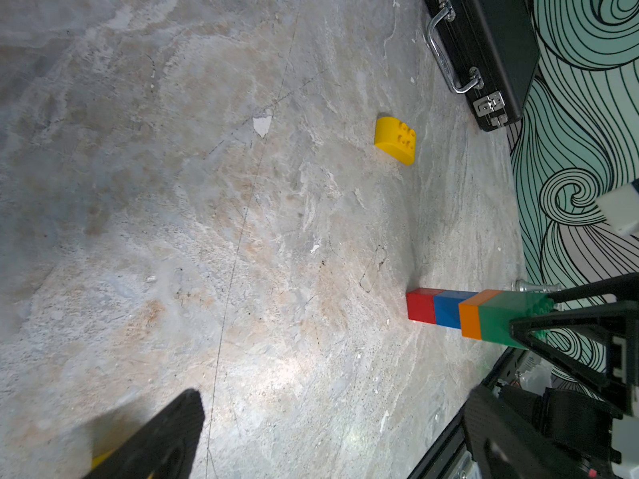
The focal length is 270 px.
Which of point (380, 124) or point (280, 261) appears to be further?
point (380, 124)

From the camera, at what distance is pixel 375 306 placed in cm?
30.4

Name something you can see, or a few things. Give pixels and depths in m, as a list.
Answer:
- yellow round-topped brick [395, 140]: 0.313 m

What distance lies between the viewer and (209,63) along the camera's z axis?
0.716 feet

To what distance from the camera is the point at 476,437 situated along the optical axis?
0.275 ft

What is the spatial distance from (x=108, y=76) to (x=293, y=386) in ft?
0.835

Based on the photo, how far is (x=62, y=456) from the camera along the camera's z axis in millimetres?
158

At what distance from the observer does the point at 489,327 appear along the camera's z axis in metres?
0.241

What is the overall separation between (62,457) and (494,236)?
1.979 ft

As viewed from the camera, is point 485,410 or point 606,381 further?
point 606,381

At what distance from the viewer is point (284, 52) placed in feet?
0.843

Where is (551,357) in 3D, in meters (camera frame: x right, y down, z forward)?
(0.181, 0.086, 0.198)

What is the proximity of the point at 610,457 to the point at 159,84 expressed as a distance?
57.8cm

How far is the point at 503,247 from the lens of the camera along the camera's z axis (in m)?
0.517

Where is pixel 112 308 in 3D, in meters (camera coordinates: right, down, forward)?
(-0.129, 0.041, 0.175)

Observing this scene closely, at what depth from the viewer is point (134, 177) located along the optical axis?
186 mm

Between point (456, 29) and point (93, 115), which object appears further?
point (456, 29)

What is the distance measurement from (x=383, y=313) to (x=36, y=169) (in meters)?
0.303
